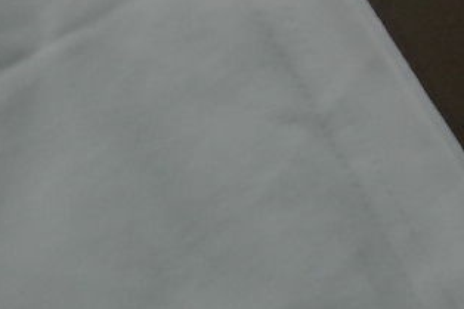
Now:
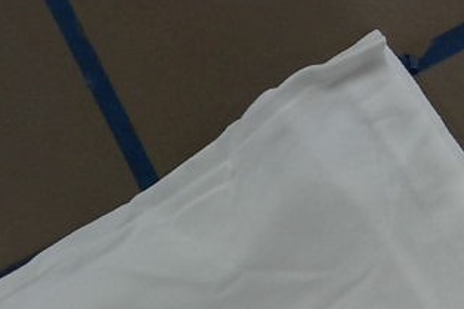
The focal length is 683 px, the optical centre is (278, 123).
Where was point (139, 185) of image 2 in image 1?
out of view
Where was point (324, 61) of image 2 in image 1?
out of view
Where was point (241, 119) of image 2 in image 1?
out of view
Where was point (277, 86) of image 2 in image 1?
out of view
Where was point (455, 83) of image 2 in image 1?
out of view
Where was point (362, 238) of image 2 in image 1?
out of view
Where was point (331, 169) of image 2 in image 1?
out of view
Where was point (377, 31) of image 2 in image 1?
out of view
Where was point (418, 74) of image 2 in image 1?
out of view
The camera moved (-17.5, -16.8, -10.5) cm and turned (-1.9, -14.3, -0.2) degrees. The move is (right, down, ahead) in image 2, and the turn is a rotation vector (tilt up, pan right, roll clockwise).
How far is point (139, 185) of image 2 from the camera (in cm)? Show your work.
Same point in image 1: out of view, so can't triangulate
Depth by eye ≈ 30.2 cm
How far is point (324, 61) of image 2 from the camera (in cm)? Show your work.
Same point in image 1: out of view, so can't triangulate
Depth by eye ≈ 29.0 cm
